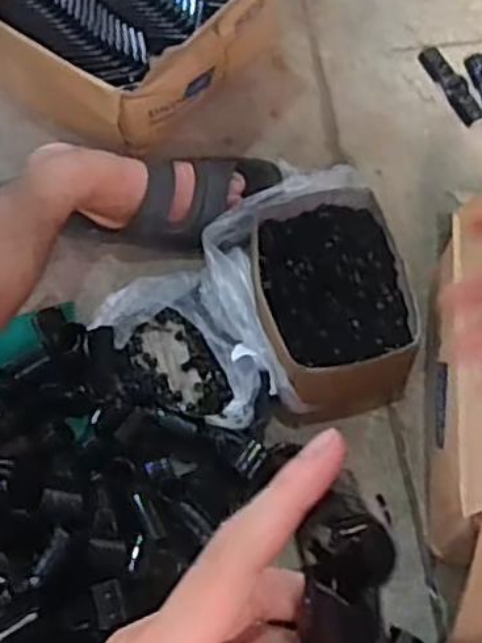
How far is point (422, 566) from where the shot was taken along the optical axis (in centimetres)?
80.0

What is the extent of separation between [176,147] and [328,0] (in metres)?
0.342

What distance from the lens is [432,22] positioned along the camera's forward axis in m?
1.090

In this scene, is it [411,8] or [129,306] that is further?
[411,8]

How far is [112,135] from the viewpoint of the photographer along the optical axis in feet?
3.045

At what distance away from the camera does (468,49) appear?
3.491ft

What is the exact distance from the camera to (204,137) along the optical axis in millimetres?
987

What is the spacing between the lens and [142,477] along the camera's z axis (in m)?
0.725

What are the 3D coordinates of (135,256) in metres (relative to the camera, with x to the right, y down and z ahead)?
(-0.123, -0.077, 0.932)

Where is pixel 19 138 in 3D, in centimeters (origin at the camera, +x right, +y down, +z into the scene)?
(-28.2, -23.3, 99.4)

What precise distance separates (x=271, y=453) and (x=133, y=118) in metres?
0.417

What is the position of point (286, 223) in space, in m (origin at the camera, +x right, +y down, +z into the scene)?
(0.049, -0.110, 0.889)

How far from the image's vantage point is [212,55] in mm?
918

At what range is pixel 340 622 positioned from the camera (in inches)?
11.12

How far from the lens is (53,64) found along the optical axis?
902mm

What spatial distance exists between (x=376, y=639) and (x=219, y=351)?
0.571 metres

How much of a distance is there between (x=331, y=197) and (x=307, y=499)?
2.145 feet

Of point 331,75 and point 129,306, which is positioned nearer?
point 129,306

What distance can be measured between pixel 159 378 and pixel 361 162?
1.224 feet

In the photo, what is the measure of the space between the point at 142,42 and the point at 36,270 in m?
0.391
